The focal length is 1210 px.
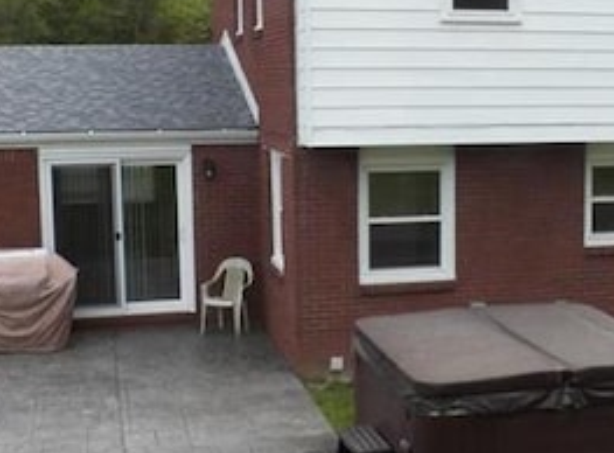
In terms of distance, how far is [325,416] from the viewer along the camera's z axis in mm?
11734

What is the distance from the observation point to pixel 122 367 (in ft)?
45.2

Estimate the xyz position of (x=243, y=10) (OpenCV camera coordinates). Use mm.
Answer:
(-848, -2962, 16757)

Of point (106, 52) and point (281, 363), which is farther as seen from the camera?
point (106, 52)

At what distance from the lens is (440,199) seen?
1354 cm

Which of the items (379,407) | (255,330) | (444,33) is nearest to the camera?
(379,407)

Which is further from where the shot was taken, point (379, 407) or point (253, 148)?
point (253, 148)

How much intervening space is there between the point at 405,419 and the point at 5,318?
6896 mm

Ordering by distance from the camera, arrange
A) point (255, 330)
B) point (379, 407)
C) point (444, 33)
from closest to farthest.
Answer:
point (379, 407)
point (444, 33)
point (255, 330)

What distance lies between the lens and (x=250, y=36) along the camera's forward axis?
16177 mm

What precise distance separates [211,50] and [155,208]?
383 cm

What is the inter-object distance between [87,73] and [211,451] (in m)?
8.15

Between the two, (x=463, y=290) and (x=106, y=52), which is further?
(x=106, y=52)

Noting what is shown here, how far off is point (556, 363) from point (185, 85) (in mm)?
9244

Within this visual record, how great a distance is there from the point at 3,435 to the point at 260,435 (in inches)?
91.4

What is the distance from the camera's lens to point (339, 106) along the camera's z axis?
12491mm

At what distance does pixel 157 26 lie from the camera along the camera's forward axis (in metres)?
56.1

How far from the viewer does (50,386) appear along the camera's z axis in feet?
42.9

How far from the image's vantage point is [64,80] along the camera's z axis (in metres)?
17.0

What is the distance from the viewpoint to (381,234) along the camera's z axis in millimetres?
13479

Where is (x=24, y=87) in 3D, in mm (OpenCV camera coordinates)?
(-3747, -1858, 16651)

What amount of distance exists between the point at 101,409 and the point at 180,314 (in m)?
4.12

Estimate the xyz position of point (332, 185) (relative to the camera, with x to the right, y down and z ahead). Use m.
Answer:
(0.29, -0.44, 13.15)
